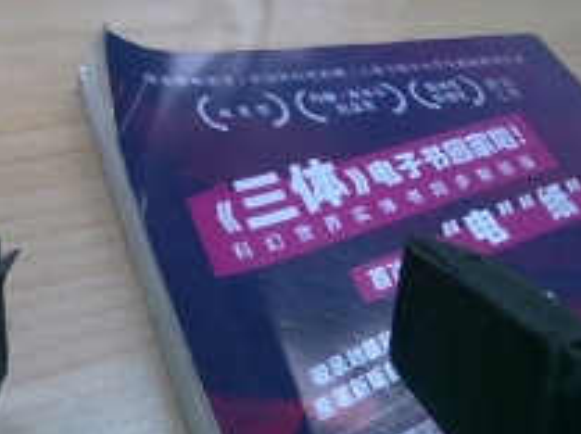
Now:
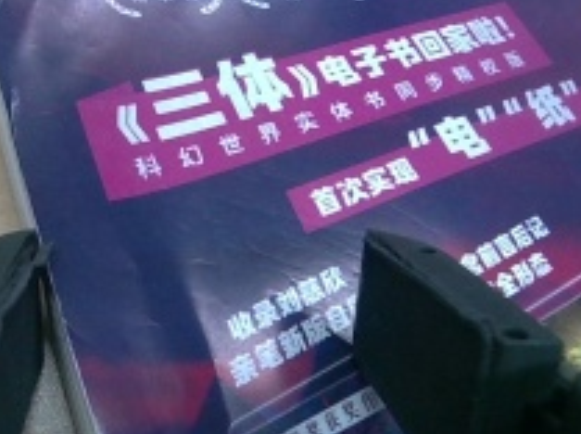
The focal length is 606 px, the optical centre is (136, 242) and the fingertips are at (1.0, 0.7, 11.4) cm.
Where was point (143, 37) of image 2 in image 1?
[231, 147]
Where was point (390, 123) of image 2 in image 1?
[428, 216]
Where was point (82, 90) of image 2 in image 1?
[189, 190]
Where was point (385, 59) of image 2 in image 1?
[421, 163]
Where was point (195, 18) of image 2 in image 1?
[270, 130]
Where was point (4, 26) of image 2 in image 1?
[131, 141]
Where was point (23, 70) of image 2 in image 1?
[147, 176]
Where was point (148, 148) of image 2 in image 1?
[242, 236]
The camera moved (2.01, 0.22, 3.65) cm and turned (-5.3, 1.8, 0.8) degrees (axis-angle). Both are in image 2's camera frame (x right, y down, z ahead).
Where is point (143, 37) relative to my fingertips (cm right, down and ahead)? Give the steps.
Match in image 1: (231, 147)
Lens distortion: small
Without the rotation = (231, 147) rotated by (5.3, -1.8, -0.8) degrees = (211, 88)
Disparity in x = 211 - 143 = 68 px
Pixels from centre = 211 - 136 = 75 px
Depth = (focal length · move right - pixels from centre · move ahead) / disparity = (606 · 2.01 - 75 · 3.65) / 68 = (1218.06 - 273.75) / 68 = 944.31 / 68 = 13.9 cm
Right of the camera = (x - centre x) · depth / focal length = (143 - 136) · 13.9 / 606 = 0.2 cm
Down from the camera = (y - centre y) · depth / focal length = (37 - 242) · 13.9 / 606 = -4.7 cm
Offset = (right, down, depth) - fingertips = (0.2, -4.7, 13.9) - (1.0, 0.7, 11.4) = (-0.8, -5.4, 2.5) cm
Between the fingers? no
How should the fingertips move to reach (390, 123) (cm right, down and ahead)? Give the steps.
Match in image 1: (428, 216)
Lens distortion: small
Without the rotation = (428, 216) rotated by (5.3, -1.8, -0.8) degrees = (406, 156)
Disparity in y = 156 - 123 = 33 px
Pixels from centre = 156 - 242 = -86 px
Depth = (focal length · move down - pixels from centre · move ahead) / disparity = (606 · 0.22 - (-86) · 3.65) / 33 = (133.32 - (-313.9)) / 33 = 447.22 / 33 = 13.6 cm
Right of the camera = (x - centre x) · depth / focal length = (390 - 136) · 13.6 / 606 = 5.7 cm
Down from the camera = (y - centre y) · depth / focal length = (123 - 242) · 13.6 / 606 = -2.7 cm
Offset = (right, down, depth) - fingertips = (5.7, -2.7, 13.6) - (1.0, 0.7, 11.4) = (4.7, -3.4, 2.2) cm
Between the fingers? no
